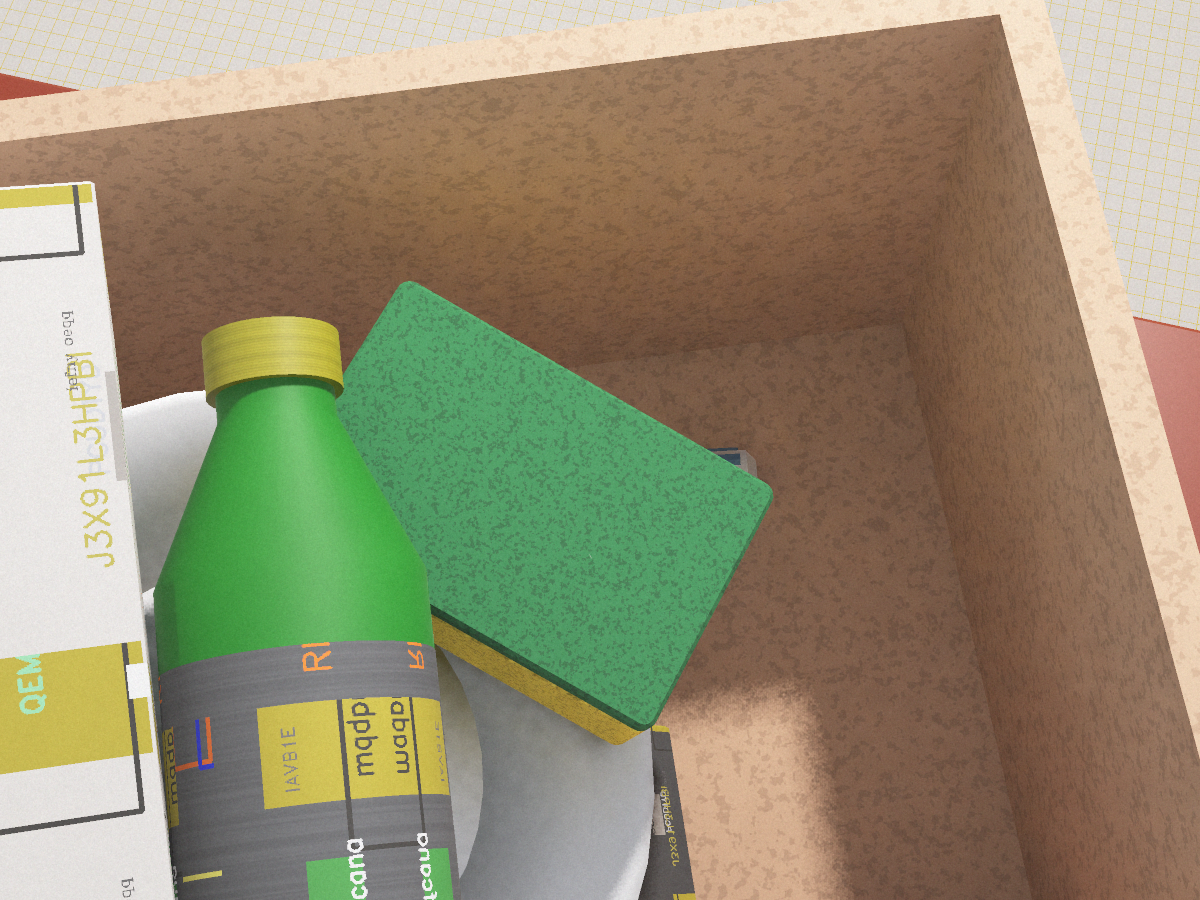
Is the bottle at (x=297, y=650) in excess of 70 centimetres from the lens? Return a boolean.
false

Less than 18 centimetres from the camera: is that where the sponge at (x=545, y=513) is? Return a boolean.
false

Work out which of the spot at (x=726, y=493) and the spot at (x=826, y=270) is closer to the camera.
The spot at (x=726, y=493) is nearer.

